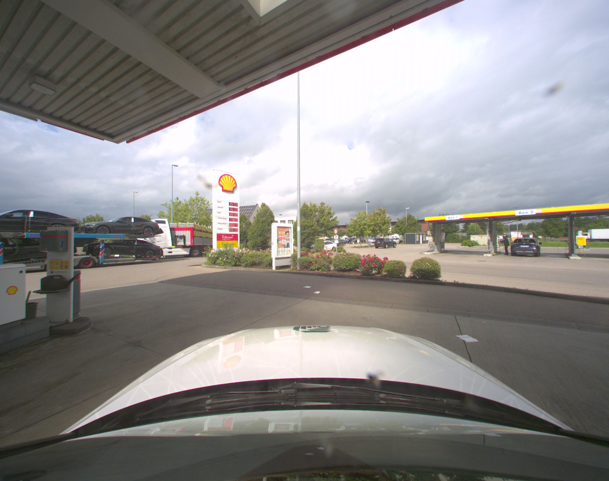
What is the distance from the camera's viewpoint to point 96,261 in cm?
1544

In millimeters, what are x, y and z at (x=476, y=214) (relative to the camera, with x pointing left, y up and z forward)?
(-14648, 2142, 19945)

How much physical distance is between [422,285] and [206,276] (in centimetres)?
937

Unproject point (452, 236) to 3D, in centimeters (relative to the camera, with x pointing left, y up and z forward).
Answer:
(-4456, 67, 7078)

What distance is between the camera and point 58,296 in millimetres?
4227

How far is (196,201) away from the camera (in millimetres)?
61928

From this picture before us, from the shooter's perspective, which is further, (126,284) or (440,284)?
(126,284)

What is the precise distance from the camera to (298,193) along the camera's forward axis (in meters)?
12.3

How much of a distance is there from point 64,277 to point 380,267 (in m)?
9.26

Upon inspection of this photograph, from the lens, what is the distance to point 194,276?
10.9 meters

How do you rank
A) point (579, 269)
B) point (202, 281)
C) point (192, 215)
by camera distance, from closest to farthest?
point (202, 281), point (579, 269), point (192, 215)

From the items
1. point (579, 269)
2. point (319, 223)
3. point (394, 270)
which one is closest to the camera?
point (394, 270)

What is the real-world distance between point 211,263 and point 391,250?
74.3ft

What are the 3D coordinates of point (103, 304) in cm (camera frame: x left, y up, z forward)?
(540, -168, 599)

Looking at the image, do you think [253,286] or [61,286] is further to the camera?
[253,286]

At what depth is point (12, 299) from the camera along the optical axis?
330 centimetres

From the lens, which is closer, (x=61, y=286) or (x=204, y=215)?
(x=61, y=286)

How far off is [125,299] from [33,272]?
3232 millimetres

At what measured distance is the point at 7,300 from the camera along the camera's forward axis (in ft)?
10.7

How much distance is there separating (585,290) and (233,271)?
46.4 feet

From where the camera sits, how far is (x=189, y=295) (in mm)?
7043

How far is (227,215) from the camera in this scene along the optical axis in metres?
17.7

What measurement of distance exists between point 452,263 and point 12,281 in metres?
17.9
